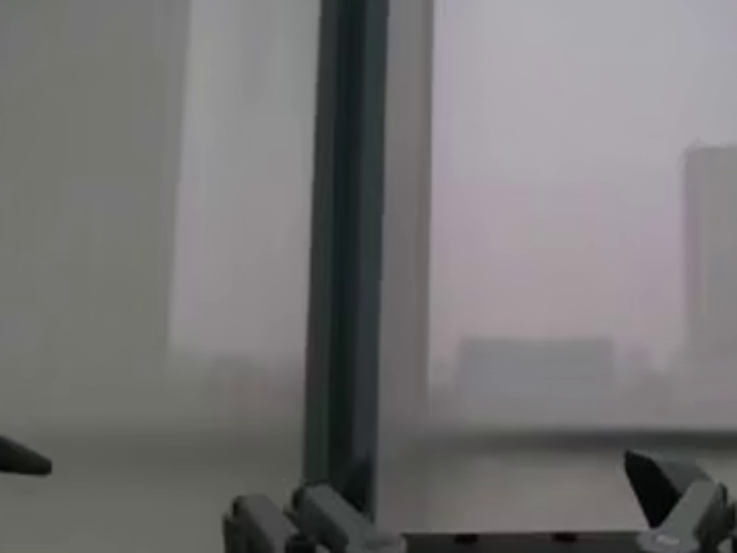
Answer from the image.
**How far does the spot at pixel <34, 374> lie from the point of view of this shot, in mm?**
Maybe 1048 mm.

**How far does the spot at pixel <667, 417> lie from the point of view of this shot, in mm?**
Maybe 788 mm.

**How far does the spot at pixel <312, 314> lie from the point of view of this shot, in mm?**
Maybe 961 mm.

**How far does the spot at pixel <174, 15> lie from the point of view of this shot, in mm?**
Maybe 1078 mm.

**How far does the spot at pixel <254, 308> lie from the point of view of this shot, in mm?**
Maybe 980 mm.

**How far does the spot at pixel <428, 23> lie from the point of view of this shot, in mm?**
Maybe 968 mm.

